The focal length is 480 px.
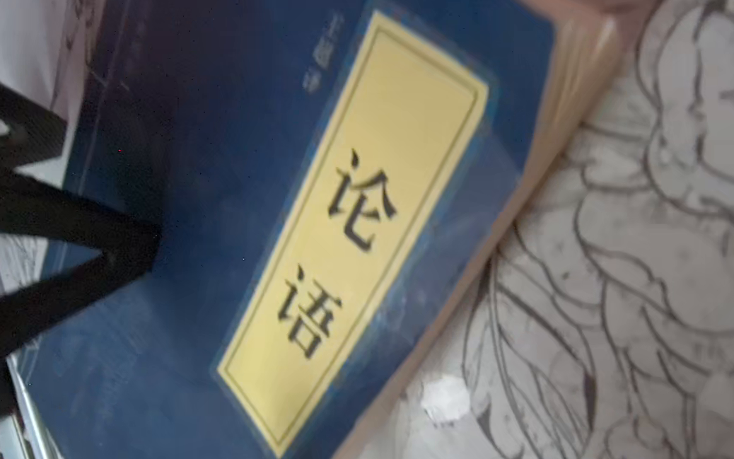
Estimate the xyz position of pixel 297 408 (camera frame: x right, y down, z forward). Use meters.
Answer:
(-0.017, 0.040, 0.110)

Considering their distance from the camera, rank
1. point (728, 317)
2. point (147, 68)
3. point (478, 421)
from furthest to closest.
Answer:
point (147, 68)
point (478, 421)
point (728, 317)

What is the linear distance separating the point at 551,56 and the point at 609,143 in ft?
0.075

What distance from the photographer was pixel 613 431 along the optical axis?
90 mm

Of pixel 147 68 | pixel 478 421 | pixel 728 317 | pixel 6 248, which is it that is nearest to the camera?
pixel 728 317

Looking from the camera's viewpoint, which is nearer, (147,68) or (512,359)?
(512,359)

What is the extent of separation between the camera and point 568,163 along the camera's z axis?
0.310ft

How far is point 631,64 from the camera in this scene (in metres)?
0.089

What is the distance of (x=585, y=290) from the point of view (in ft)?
0.304

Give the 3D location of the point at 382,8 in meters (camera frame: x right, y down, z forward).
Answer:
(0.003, -0.039, 0.097)

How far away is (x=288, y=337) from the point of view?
11.3cm

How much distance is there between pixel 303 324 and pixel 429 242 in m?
0.037

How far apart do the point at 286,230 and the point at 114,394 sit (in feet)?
0.291

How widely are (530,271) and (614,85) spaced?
1.39 inches

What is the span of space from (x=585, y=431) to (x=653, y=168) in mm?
49

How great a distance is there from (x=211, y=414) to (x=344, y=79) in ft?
0.289

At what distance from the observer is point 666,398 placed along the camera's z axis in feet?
0.282

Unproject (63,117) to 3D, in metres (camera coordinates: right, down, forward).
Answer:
(-0.108, -0.036, 0.176)

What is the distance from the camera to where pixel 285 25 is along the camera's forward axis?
4.41 inches

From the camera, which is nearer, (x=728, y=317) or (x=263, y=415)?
(x=728, y=317)

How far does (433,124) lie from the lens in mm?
91

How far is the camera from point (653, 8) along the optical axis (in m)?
0.088

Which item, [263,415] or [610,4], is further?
[263,415]
